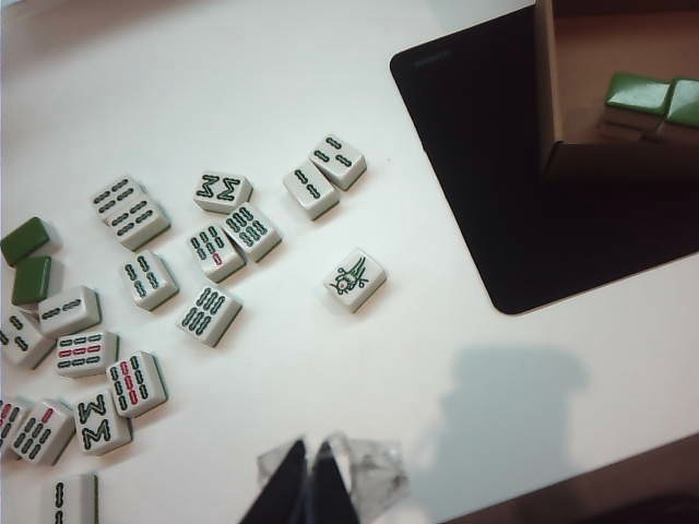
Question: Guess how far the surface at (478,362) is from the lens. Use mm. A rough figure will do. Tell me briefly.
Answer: The camera sees the surface at (478,362) at a depth of 384 mm.

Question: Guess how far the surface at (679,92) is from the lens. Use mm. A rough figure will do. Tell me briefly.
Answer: The camera sees the surface at (679,92) at a depth of 379 mm.

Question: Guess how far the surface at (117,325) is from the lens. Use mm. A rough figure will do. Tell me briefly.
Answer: The camera sees the surface at (117,325) at a depth of 446 mm.

